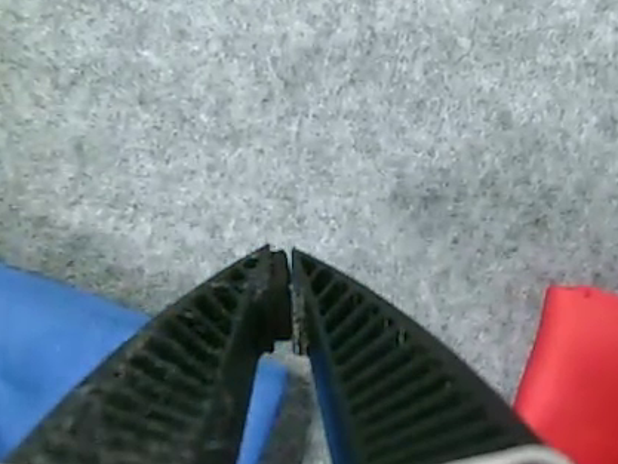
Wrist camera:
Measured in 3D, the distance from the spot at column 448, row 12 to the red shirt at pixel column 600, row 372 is 9 cm.
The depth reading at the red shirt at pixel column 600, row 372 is 15 cm.
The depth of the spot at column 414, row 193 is 16 cm.
